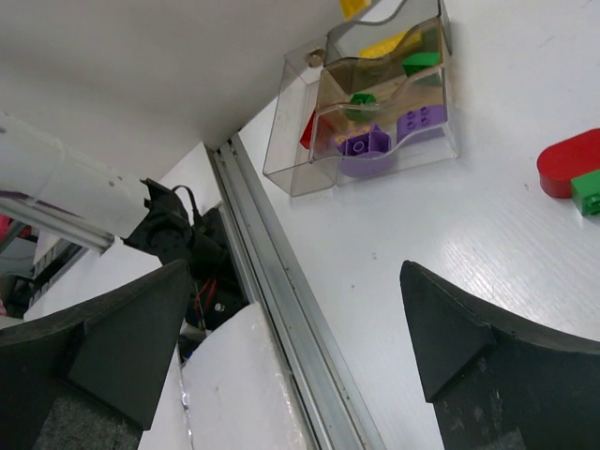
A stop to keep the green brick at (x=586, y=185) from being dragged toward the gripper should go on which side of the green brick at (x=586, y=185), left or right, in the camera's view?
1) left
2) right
1)
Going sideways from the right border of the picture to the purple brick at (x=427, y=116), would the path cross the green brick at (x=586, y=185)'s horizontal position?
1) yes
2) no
1)
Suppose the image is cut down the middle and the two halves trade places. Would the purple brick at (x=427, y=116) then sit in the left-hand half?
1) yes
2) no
1)
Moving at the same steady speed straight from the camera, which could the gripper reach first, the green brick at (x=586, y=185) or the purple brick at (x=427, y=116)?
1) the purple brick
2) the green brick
2)
